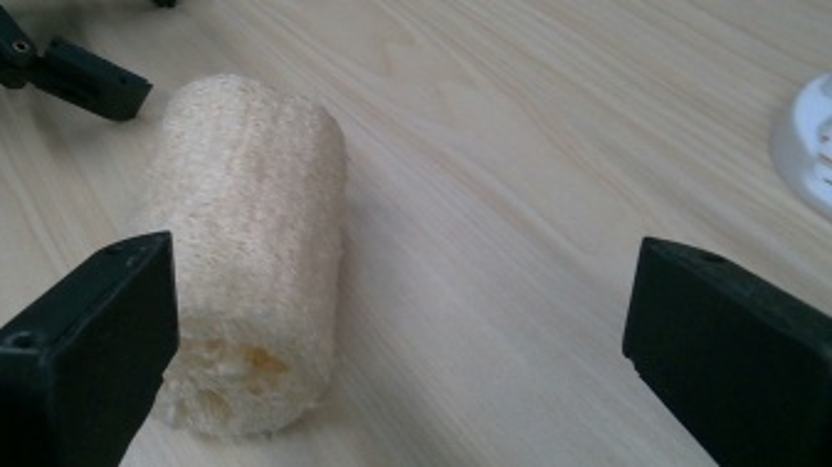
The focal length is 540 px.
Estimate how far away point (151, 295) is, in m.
0.079
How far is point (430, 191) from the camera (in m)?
0.197
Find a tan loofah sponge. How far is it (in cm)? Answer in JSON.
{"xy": [245, 186], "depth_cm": 13.4}
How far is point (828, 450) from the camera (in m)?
0.059
